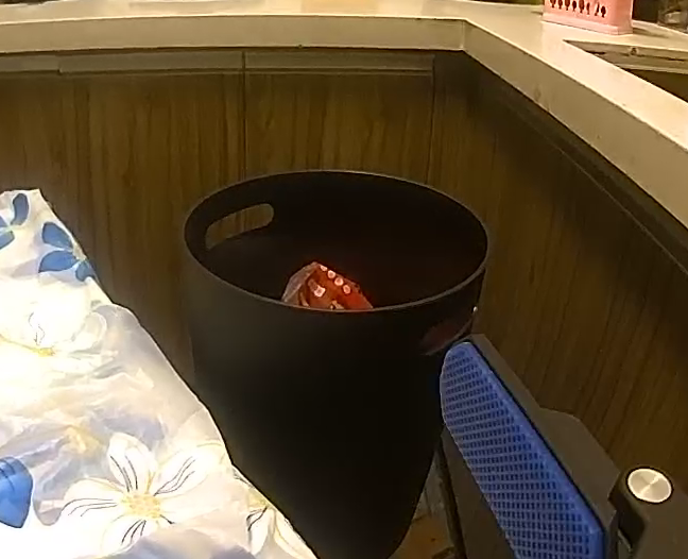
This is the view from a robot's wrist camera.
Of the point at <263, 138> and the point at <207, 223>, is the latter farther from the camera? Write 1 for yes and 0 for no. 0
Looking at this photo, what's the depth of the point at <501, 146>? 0.882 m.
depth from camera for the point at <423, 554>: 0.657 m.
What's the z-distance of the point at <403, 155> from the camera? 1.051 m.
